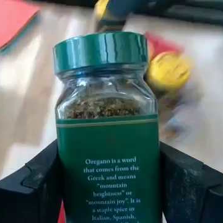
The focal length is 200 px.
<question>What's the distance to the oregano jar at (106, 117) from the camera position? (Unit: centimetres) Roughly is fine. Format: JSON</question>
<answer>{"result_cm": 8}</answer>
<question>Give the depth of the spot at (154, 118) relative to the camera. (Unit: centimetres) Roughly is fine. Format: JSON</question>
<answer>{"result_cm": 8}</answer>
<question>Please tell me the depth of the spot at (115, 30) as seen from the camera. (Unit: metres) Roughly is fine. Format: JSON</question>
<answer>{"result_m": 0.31}</answer>
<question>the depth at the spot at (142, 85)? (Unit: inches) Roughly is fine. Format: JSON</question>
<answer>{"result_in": 3}</answer>
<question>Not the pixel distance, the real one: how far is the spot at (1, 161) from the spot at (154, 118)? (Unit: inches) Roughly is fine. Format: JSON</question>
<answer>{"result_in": 10}</answer>
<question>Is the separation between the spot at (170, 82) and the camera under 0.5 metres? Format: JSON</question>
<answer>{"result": true}</answer>
